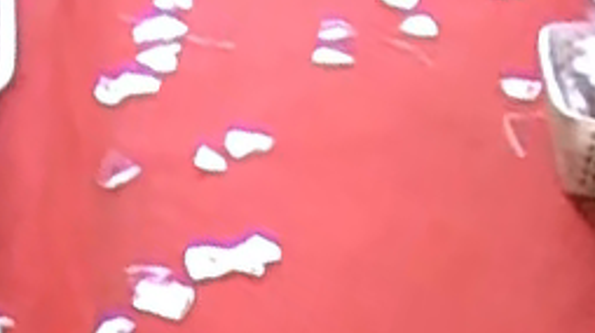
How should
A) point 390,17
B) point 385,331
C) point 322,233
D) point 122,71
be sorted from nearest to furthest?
1. point 385,331
2. point 322,233
3. point 122,71
4. point 390,17

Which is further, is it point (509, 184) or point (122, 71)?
point (122, 71)

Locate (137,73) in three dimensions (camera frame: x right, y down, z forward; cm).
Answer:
(-18.1, -10.4, 152.3)

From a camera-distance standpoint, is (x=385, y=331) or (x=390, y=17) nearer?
(x=385, y=331)

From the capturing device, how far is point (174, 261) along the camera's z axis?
1.266 m

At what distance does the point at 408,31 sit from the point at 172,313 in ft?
2.013

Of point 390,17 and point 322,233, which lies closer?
point 322,233

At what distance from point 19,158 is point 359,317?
317 mm

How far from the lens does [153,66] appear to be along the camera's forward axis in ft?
5.088

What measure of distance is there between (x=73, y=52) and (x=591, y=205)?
22.42 inches

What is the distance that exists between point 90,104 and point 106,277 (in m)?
0.309

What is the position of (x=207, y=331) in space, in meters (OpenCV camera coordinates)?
(-0.077, 0.142, 1.156)

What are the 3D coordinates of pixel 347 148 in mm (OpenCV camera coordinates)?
(51, -18, 1392)

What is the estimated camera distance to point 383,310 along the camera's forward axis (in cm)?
115.6

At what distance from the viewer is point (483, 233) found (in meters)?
1.202

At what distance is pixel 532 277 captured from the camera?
1162mm

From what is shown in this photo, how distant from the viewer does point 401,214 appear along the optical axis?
1.261 meters

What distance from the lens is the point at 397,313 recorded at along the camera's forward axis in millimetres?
1150

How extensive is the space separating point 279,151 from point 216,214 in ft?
0.400

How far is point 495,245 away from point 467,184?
0.385ft

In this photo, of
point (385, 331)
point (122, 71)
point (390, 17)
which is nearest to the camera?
point (385, 331)

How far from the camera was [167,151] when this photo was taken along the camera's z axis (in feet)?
4.636

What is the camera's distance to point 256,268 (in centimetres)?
124.0
